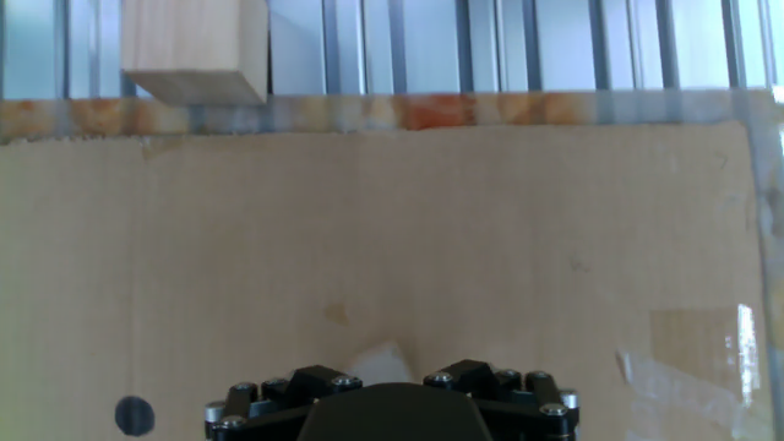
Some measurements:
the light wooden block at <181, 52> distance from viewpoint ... 27 centimeters
